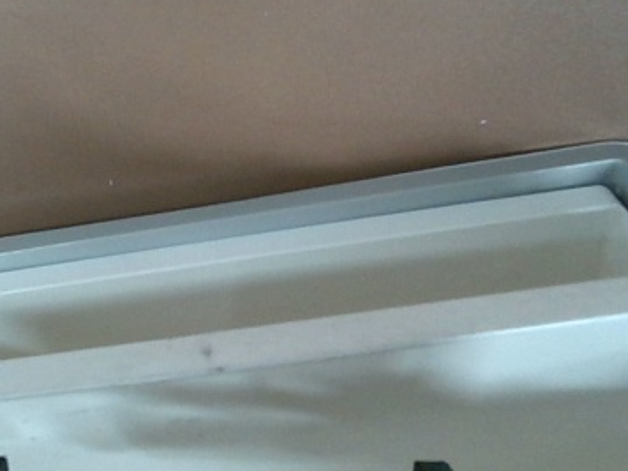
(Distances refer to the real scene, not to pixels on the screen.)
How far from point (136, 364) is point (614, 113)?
6.50 inches

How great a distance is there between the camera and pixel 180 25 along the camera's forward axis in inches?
7.86

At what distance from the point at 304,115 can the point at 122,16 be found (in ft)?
0.206

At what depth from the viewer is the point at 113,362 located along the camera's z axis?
0.158m

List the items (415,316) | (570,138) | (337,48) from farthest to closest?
(570,138) → (337,48) → (415,316)

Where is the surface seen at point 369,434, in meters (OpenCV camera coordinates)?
(0.013, 0.049, 0.170)

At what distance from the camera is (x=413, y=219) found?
21.9cm

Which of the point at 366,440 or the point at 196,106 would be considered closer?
the point at 366,440

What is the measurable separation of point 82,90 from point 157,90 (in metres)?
0.024

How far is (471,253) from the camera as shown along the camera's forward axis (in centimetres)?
21.6

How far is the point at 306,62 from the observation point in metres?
0.208

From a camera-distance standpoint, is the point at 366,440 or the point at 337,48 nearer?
the point at 366,440

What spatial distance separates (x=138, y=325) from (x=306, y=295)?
0.058 metres

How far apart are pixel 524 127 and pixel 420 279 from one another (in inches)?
2.32

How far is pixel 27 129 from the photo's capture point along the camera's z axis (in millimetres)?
217

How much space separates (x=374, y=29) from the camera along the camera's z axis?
20.3 centimetres

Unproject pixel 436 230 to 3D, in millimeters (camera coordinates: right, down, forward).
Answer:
(37, -2, 213)

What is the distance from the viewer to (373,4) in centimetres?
19.8

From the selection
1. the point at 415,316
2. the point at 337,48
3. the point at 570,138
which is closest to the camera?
the point at 415,316

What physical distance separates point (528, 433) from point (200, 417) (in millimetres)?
81

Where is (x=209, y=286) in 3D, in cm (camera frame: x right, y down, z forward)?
(-3.4, 1.7, 22.0)

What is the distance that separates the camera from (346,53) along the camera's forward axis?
0.678 ft

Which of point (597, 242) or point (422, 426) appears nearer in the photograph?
point (422, 426)
